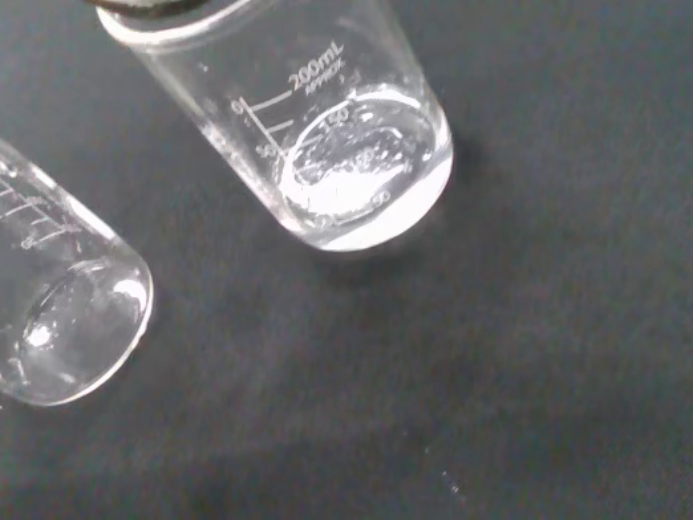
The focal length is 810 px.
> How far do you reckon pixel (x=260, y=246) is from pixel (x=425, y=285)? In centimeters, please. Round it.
6 centimeters
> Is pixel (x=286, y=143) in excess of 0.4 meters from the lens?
no
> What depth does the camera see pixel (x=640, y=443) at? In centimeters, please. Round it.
19 centimeters
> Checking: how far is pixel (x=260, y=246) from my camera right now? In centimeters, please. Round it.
27 centimeters
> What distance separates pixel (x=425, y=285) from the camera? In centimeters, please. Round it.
23 centimeters
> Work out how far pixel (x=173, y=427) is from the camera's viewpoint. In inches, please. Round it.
10 inches
